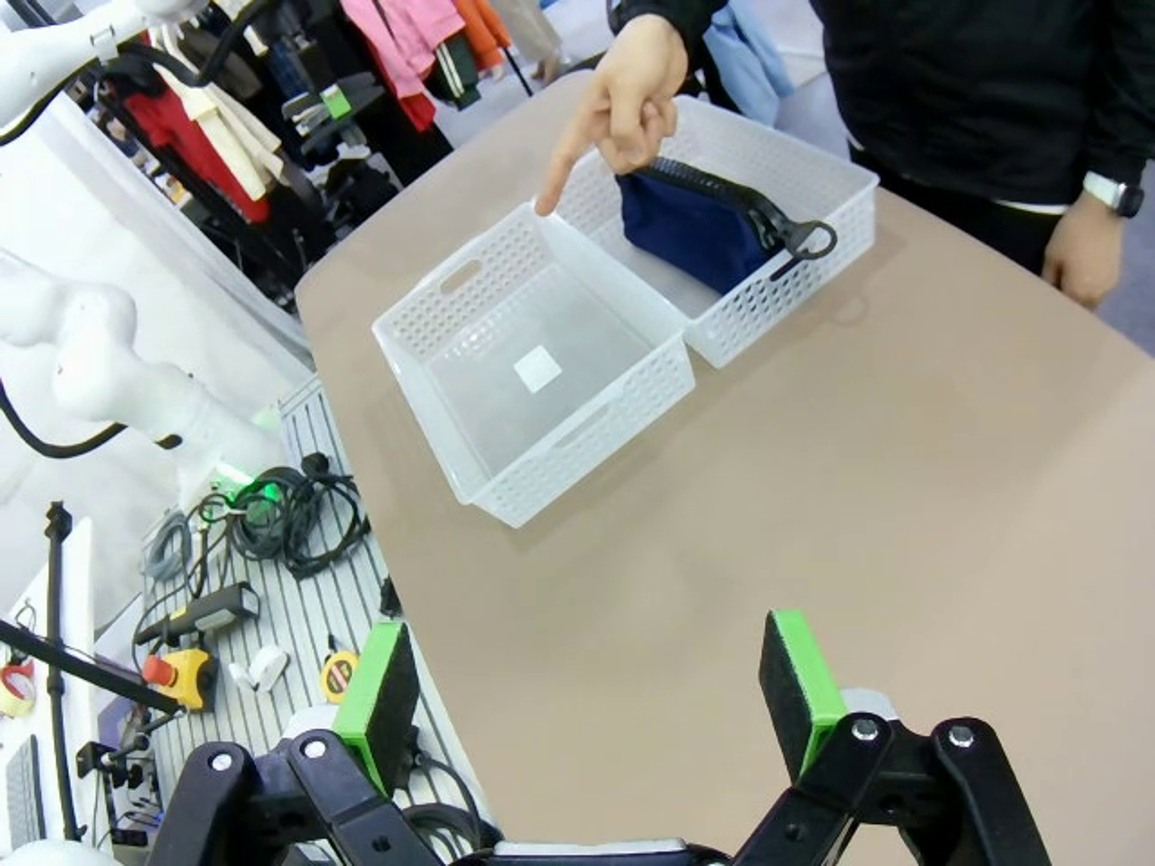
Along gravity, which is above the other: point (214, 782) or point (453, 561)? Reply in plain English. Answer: It's point (214, 782).
